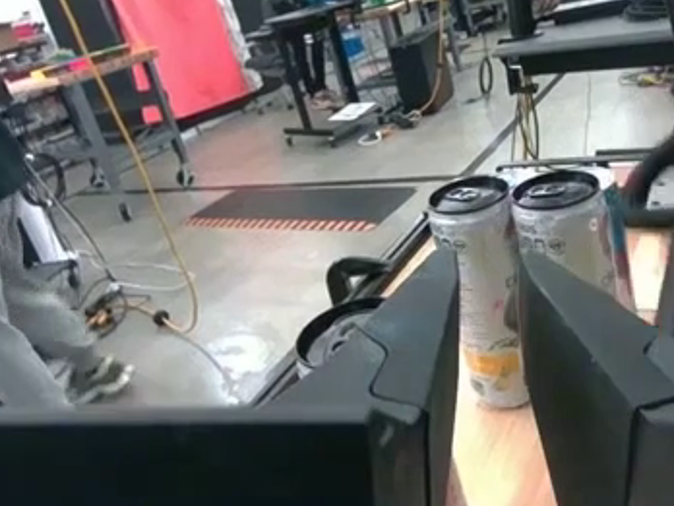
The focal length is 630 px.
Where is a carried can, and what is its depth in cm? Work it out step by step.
Location: (471, 202)
Opposite edges: (465, 180), (496, 406)
Size in pixels = √((496 - 465)² + (406 - 180)²) = 228 px
True size ≈ 15.9 cm
Depth = focal length × true size / size in pixels = 630 × 15.9 / 228 = 43.9 cm
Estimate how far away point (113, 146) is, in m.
4.74
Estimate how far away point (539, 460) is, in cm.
39.0
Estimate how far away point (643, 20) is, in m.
1.13
